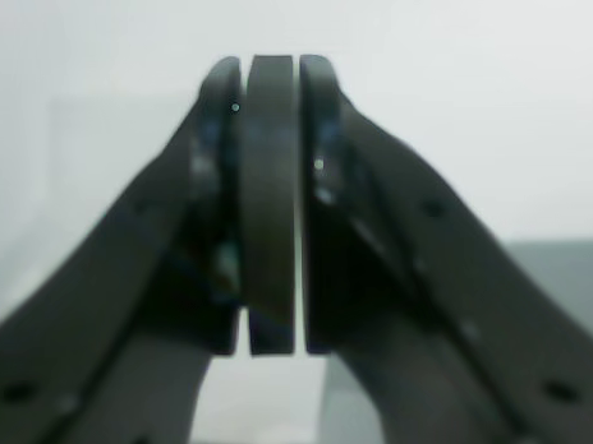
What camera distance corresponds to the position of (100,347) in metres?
0.07

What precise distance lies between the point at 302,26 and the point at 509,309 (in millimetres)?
129

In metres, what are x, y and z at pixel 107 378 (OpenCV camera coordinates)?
(-0.016, 0.013, 0.064)

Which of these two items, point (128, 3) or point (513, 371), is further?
point (128, 3)

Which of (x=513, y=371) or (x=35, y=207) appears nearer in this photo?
(x=513, y=371)

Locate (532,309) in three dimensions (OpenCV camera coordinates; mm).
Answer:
(23, 8, 69)

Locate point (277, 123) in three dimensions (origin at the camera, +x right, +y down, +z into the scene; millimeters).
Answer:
(-2, -13, 94)

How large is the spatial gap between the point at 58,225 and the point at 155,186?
14.9 centimetres

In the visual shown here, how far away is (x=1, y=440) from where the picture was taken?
5.5 centimetres

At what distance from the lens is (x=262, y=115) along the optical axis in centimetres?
9.4

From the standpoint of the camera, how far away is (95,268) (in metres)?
0.08

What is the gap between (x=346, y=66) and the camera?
17.7 centimetres

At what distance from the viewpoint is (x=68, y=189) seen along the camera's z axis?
0.22 metres

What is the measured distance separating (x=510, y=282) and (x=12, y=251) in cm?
20.1

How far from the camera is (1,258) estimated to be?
240 mm

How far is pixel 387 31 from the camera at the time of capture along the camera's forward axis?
17.1 centimetres

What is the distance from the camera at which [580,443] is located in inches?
2.09

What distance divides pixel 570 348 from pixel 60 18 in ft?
0.63

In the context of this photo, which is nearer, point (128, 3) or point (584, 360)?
point (584, 360)
